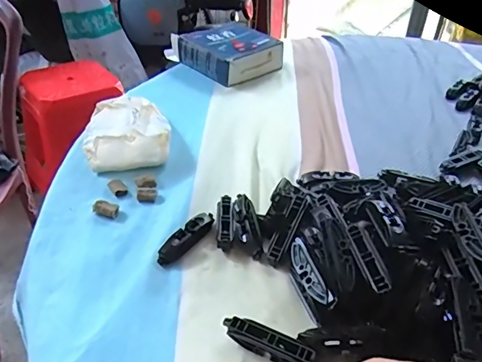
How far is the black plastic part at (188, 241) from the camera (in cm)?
47.4
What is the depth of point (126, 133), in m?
0.596
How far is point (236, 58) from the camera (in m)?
0.807
